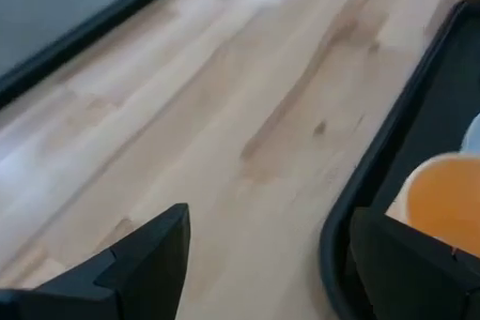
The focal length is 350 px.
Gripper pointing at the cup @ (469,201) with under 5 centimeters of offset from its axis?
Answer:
No
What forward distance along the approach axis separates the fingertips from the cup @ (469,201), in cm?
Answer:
8.2 centimeters
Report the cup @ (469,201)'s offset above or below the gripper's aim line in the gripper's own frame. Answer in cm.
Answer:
Down by 3.6 centimeters
